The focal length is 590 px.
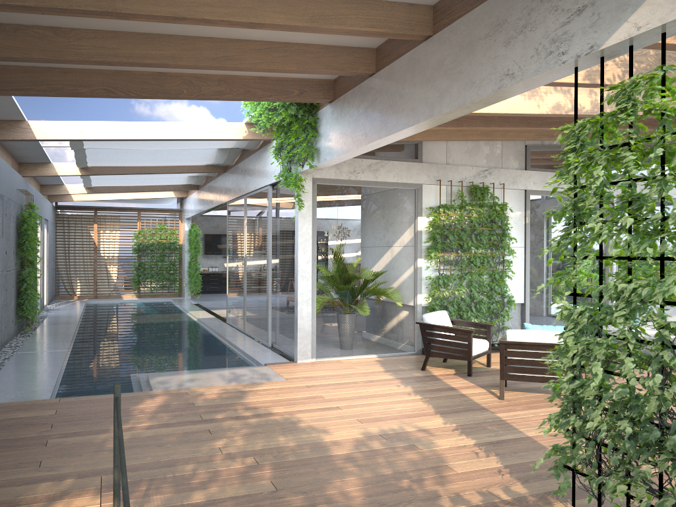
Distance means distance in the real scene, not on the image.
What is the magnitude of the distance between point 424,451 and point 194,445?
6.06 ft

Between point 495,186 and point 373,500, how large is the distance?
6874 millimetres

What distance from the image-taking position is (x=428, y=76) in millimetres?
4994

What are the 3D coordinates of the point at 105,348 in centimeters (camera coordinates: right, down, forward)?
(-396, 163, 998)

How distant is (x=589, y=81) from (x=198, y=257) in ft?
49.7

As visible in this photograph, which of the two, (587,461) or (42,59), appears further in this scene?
(42,59)

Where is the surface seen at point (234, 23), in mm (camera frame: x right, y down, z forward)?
(-776, -1727, 4395)

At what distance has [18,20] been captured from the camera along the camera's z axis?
15.5 ft

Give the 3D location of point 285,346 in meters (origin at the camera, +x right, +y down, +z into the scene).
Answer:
(-0.83, 1.47, 9.23)

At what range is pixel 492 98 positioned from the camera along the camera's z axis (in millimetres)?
4295

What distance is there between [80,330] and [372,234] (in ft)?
23.4

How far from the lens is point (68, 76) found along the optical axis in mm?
6021

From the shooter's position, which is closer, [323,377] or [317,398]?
[317,398]

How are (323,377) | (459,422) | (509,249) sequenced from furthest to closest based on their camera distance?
(509,249)
(323,377)
(459,422)

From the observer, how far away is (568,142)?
11.4 ft

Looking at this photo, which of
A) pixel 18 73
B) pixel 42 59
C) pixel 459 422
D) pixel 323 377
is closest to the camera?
pixel 42 59

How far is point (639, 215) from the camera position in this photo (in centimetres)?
314

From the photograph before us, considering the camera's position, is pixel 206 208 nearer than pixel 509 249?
No

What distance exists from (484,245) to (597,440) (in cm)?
612

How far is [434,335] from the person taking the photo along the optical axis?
25.4 ft

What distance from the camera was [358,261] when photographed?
8.76 metres

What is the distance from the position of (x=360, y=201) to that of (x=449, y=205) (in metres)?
1.44

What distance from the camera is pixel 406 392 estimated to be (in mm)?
6600
